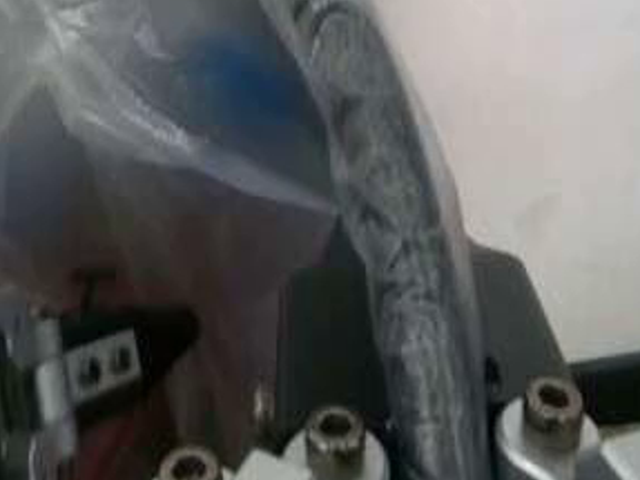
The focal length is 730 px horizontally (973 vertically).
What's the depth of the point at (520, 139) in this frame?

Measured from the camera, the point at (520, 139) is 18.8 inches away.

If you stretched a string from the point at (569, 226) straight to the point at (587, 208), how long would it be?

The real-world distance between the point at (569, 226) and the point at (587, 208) is approximately 0.6 inches.

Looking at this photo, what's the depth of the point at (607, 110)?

Relative to the camera, the point at (607, 110) sits at a depth of 18.8 inches.

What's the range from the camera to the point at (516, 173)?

From the look of it, the point at (516, 173) is 19.2 inches from the camera.

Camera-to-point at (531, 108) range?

The scene depth at the point at (531, 108) is 18.5 inches.

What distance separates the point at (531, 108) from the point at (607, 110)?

The vector from the point at (531, 108) to the point at (607, 110) has a length of 2.0 inches.

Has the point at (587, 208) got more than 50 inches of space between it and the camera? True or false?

false

